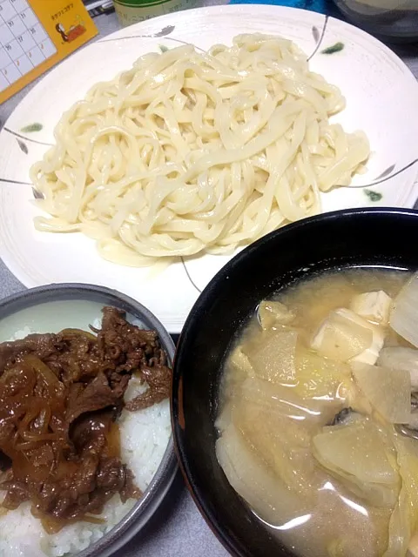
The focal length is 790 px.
If you stretched a string from the sliced daikon in soup located at x=256, y=479 straight to the simmered beef slice located at x=95, y=397, how long would it be? Measure in mm. Return JSON.
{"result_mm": 91}

Compute the depth of the spot at pixel x=115, y=395 in camera coordinates. Measure in mm. Return JSON.
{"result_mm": 388}

Looking at this photo, what's the depth of the spot at pixel x=341, y=226? Measure in mm. Return JSON.
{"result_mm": 381}

